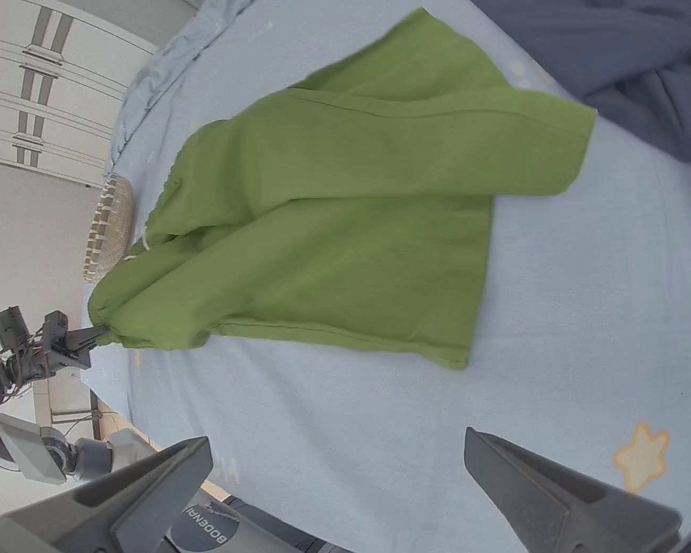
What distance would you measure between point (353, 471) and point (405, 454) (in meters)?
0.043

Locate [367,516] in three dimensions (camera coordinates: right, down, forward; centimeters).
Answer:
(1.7, 16.3, 14.5)

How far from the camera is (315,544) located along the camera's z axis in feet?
0.757

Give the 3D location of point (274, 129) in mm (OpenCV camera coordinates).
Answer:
(-51, -110, 188)

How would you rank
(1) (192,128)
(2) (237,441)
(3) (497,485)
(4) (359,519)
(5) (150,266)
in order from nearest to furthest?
(3) (497,485)
(4) (359,519)
(2) (237,441)
(5) (150,266)
(1) (192,128)

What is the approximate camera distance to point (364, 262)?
0.605 ft

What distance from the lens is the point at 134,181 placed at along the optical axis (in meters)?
0.596

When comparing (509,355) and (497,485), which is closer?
(497,485)

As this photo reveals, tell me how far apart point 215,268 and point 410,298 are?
16.1 cm

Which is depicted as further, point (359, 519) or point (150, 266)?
point (150, 266)

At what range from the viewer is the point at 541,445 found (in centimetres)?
10.9

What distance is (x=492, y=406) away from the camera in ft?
0.418

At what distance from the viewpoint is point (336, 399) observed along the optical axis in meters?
0.178

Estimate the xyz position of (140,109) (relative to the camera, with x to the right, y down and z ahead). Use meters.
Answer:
(-0.680, -0.588, 0.712)

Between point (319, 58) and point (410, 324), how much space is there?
0.300 metres

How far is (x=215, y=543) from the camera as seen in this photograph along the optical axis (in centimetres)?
17.4

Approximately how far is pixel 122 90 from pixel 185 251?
5.241ft

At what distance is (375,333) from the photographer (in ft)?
0.555

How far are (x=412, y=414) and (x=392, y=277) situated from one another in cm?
8.5

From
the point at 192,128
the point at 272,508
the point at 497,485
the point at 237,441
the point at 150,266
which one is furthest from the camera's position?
the point at 192,128

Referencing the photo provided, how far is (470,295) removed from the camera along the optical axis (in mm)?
145

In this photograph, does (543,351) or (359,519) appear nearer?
(543,351)

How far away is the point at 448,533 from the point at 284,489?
0.443 feet
